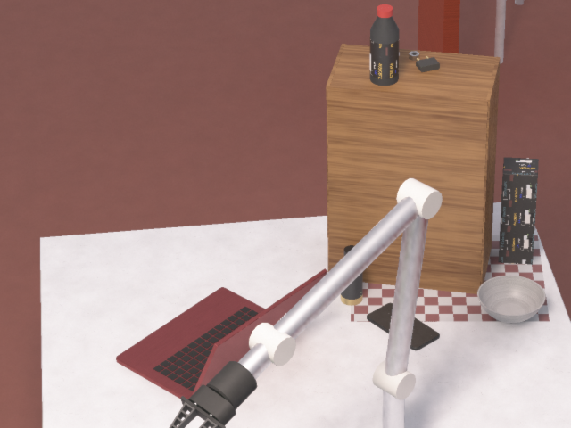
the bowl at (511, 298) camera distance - 4.10 m
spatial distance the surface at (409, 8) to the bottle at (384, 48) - 2.58 m
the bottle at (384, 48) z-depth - 3.87 m
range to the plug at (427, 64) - 3.96 m
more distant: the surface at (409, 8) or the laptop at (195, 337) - the surface at (409, 8)
